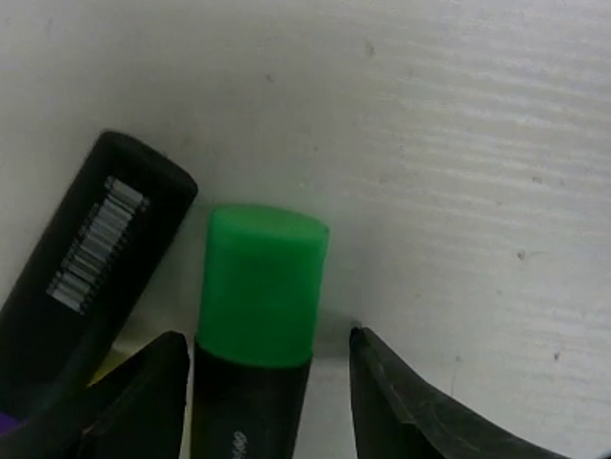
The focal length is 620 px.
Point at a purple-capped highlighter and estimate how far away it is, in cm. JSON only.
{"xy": [110, 231], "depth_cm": 13.2}
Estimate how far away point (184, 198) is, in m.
0.132
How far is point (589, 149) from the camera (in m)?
0.127
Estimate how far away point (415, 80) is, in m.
0.126
